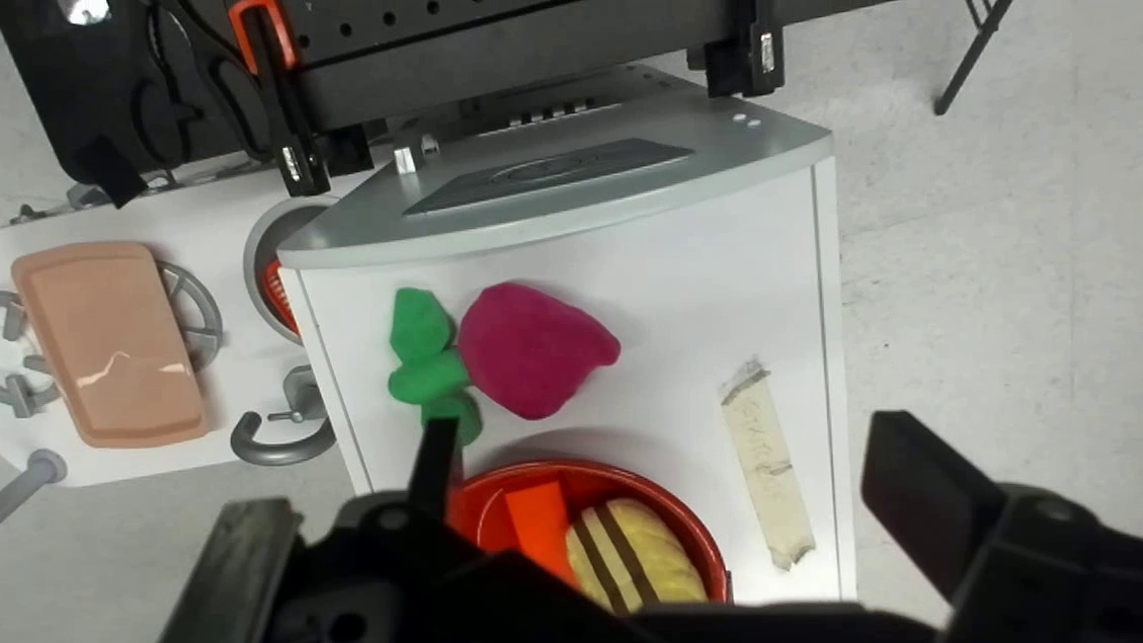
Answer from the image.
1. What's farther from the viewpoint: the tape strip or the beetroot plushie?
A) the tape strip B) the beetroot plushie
A) the tape strip
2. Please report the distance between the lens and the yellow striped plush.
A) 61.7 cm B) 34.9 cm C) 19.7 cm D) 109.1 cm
B) 34.9 cm
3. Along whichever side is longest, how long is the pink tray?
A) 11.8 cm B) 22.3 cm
B) 22.3 cm
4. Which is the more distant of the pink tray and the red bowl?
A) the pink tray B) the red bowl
A) the pink tray
